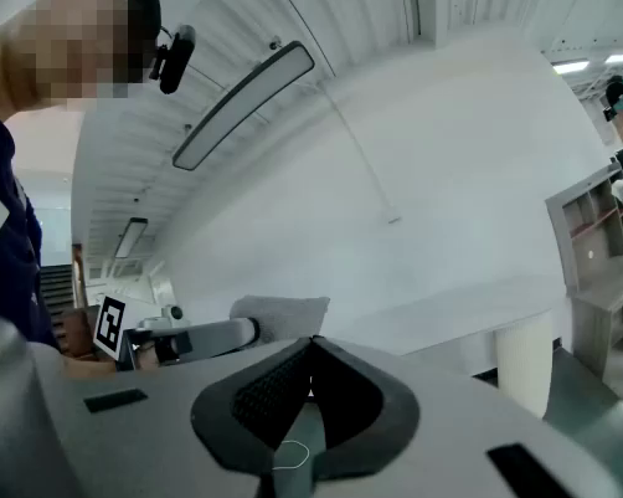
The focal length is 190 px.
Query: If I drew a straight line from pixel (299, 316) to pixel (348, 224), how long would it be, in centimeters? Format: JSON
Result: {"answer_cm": 109.7}
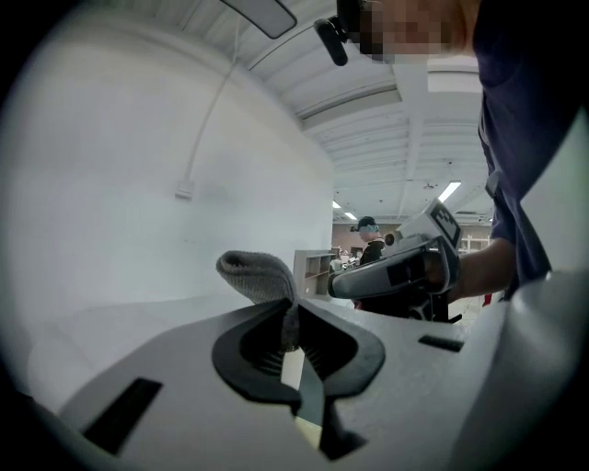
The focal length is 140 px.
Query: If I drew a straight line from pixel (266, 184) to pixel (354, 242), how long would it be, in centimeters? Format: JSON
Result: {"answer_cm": 462.9}
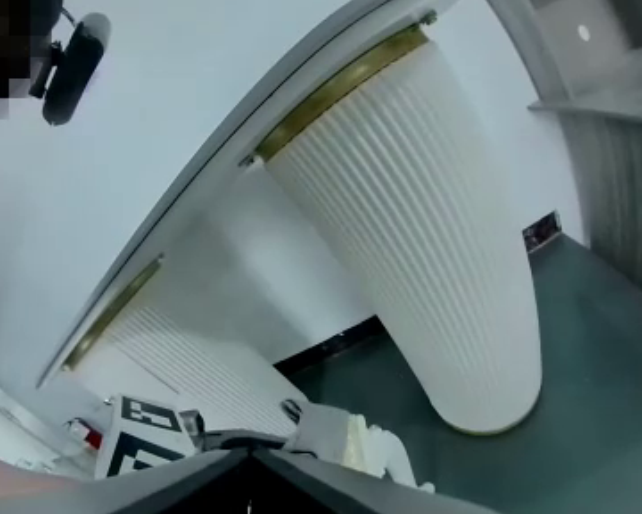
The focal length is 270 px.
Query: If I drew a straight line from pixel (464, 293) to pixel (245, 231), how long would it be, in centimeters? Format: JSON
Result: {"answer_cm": 62.9}
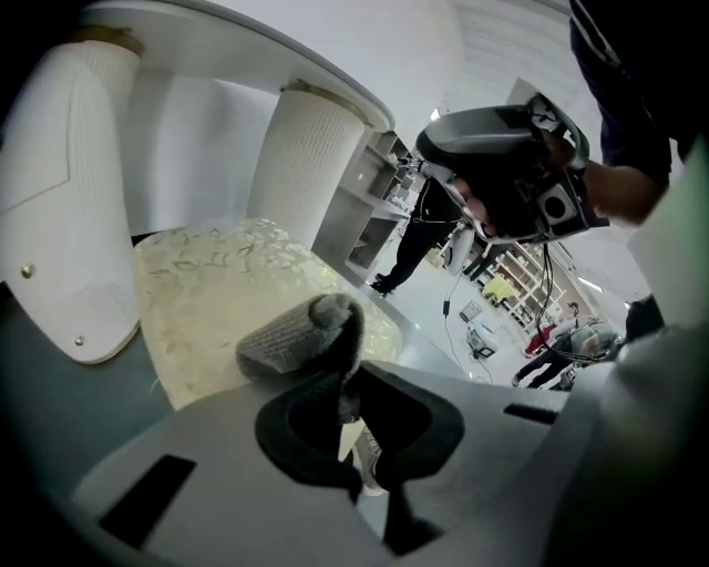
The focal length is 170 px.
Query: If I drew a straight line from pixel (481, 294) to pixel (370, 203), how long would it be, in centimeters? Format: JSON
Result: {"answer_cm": 421.0}
